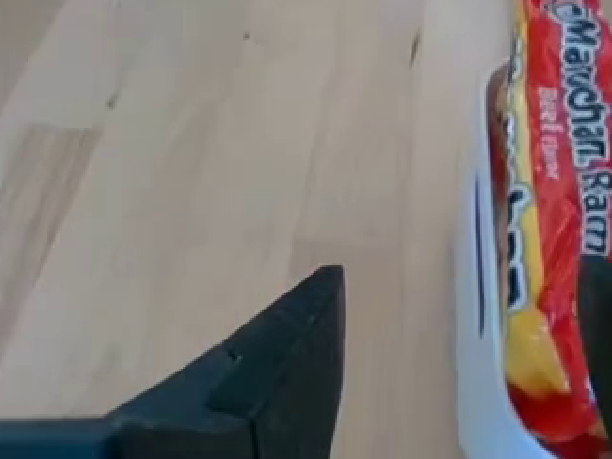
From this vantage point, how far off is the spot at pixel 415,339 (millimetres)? Roughly 229 millimetres.
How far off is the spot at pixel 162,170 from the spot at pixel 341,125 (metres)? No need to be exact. That's roughly 0.08 metres.
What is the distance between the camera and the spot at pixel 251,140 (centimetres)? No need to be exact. 28 centimetres from the camera.
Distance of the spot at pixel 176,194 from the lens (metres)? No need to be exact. It's 0.27 metres away.
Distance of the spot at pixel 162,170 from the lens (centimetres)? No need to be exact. Depth: 27 centimetres.
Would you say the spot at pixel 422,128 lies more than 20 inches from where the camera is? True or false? false
